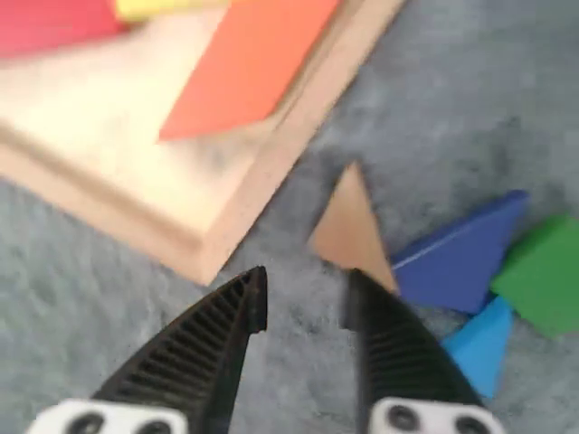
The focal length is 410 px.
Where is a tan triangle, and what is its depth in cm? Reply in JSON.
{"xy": [349, 231], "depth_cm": 14.0}
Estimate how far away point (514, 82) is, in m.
0.136
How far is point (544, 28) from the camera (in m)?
0.131
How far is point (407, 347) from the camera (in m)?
0.094
